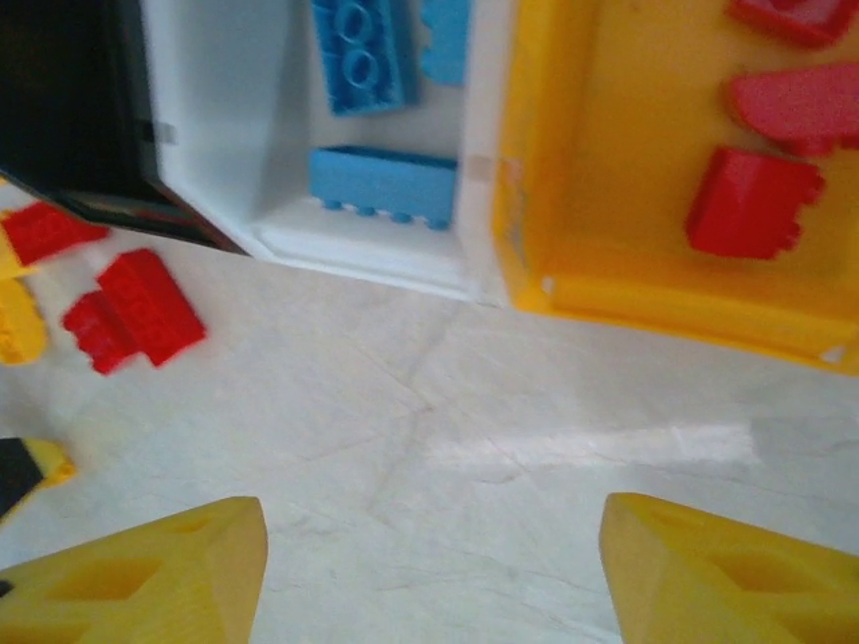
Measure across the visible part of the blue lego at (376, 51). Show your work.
Physical size ≈ 3.6 cm
Opposite edges: (322, 59), (412, 46)
Size in pixels = √((412 - 322)² + (59 - 46)²) = 91 px
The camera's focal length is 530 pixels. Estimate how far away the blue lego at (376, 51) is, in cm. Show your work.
Distance = focal length × physical size / size in pixels = 530 × 3.6 / 91 = 21.0 cm
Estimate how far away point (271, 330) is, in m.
0.297
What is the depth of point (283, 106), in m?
0.226
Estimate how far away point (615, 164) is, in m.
0.199
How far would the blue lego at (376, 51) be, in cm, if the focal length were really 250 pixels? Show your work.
Distance = focal length × physical size / size in pixels = 250 × 3.6 / 91 = 9.9 cm
